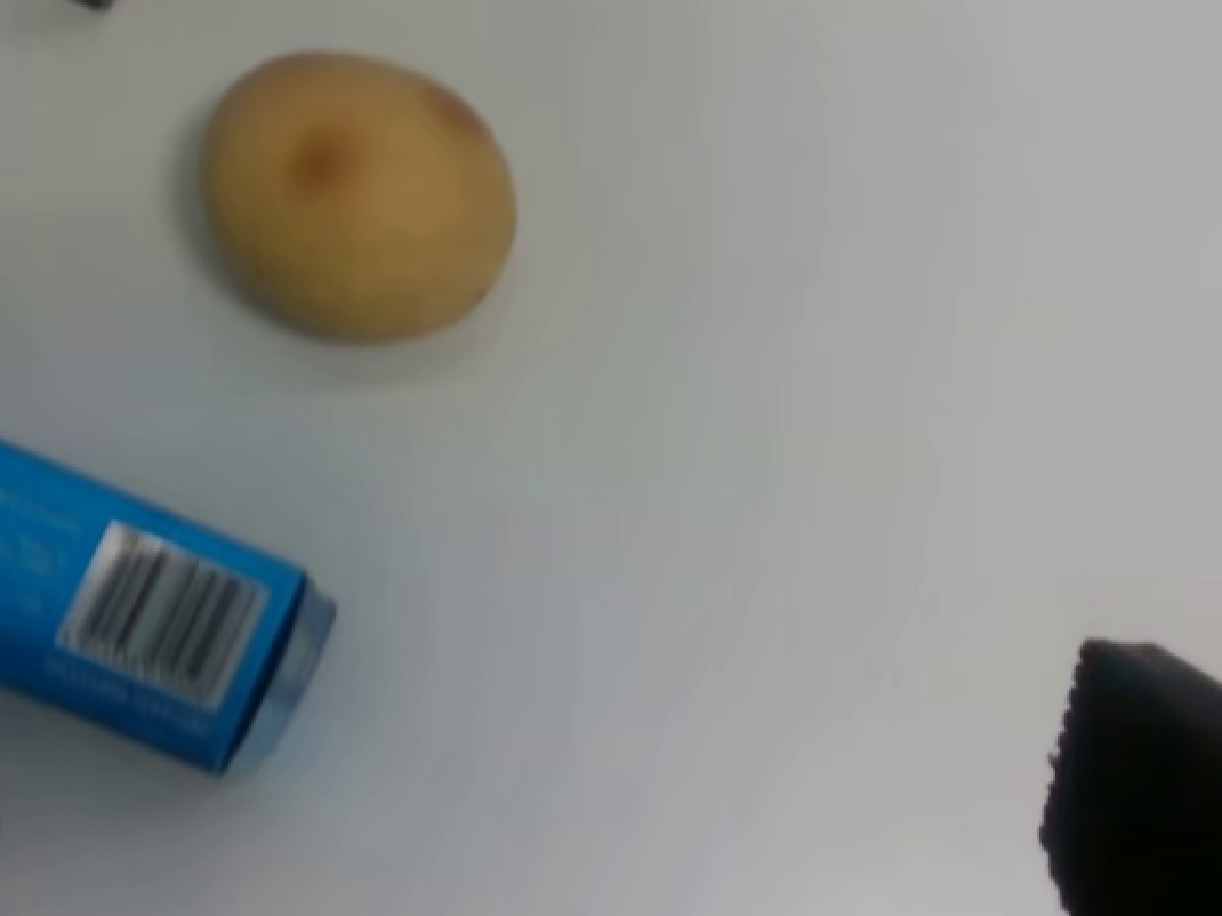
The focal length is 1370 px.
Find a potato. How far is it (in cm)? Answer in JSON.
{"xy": [357, 181], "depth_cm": 29.9}
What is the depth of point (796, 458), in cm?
34.5
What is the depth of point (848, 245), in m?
0.359
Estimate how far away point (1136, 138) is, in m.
0.370
